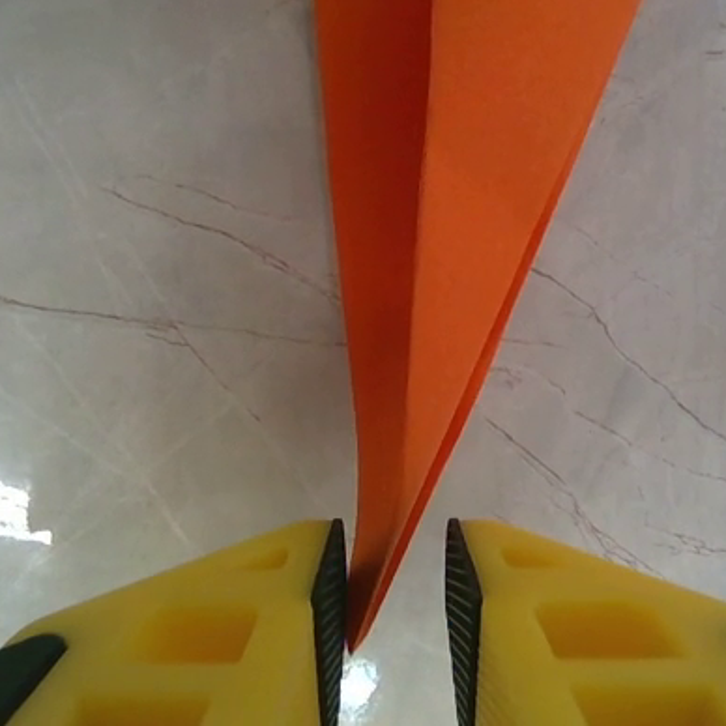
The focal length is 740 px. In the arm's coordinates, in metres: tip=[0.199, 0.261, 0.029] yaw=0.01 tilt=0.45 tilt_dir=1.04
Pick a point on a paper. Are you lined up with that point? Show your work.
Paper: pixel (487, 109)
Spot straight below the gripper: (388, 544)
Gap right in the image ~ 0.017 m
Gap up in the image ~ 0.058 m
Image right, in the arm's axes = (cos(yaw), sin(yaw)) = (cos(0.01), sin(0.01)) = (1.000, 0.010)
Image up, in the arm's axes = (-sin(yaw), cos(yaw)) = (-0.010, 1.000)
Move = gap right * image right + gap up * image up = 0.017 * (1.000, 0.010) + 0.058 * (-0.010, 1.000) = (0.016, 0.058) m
Target = tip + move = (0.199, 0.261) + (0.016, 0.058) = (0.215, 0.319) m
Length of the move = sqrt(0.016**2 + 0.058**2) = 0.060 m
Lined up (within 0.02 m)? 0.060 >= 0.02, so no
